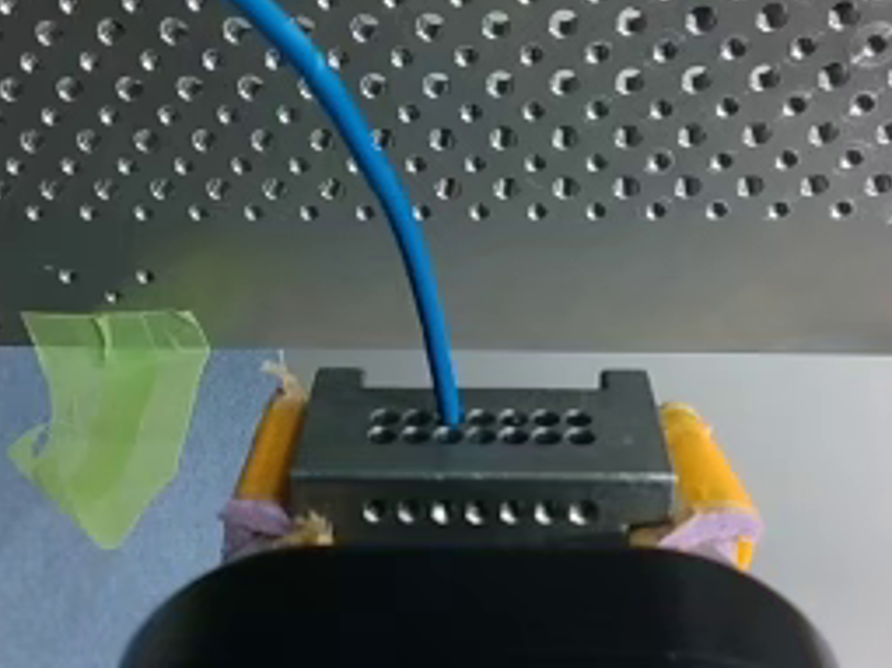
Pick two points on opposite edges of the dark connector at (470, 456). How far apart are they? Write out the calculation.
Real size ≈ 4.1 cm
Edge pixels: (292, 454), (670, 459)
Size in the image = √((670 − 292)² + (459 − 454)²) = 378 px
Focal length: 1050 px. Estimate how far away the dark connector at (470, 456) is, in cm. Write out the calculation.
Depth = focal length × real size / size in the image = 1050 × 4.1 / 378 = 11.4 cm
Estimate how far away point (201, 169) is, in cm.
36.1
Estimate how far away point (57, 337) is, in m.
0.422
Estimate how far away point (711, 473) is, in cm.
12.2
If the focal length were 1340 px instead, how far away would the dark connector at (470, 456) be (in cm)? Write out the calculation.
Depth = focal length × real size / size in the image = 1340 × 4.1 / 378 = 14.5 cm
